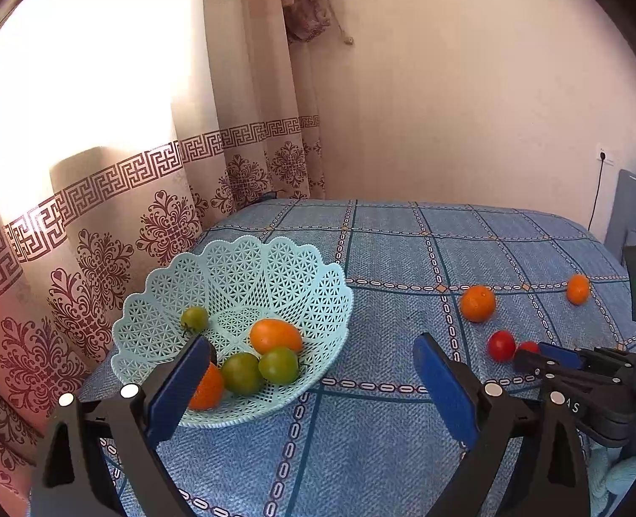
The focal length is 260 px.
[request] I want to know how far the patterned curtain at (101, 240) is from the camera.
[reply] 11.9 inches
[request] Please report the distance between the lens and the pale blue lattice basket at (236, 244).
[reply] 11.4 inches
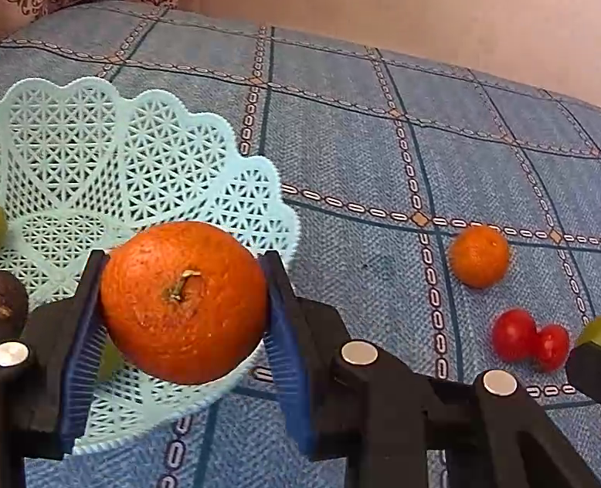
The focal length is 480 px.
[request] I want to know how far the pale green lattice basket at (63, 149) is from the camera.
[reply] 9.9 inches
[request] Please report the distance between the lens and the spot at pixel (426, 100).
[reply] 17.8 inches
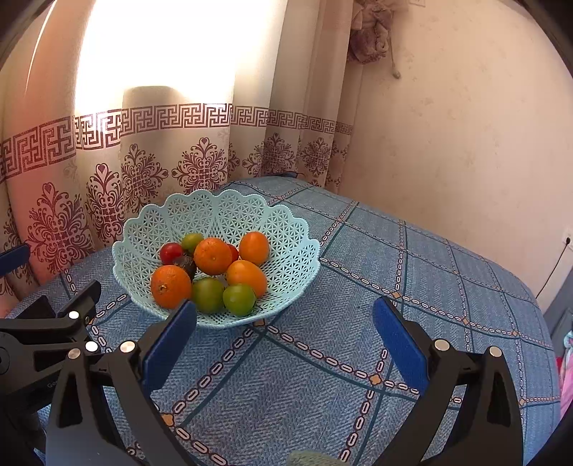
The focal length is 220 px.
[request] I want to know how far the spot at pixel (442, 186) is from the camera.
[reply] 33.6 inches
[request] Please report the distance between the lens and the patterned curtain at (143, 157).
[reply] 13.6 inches
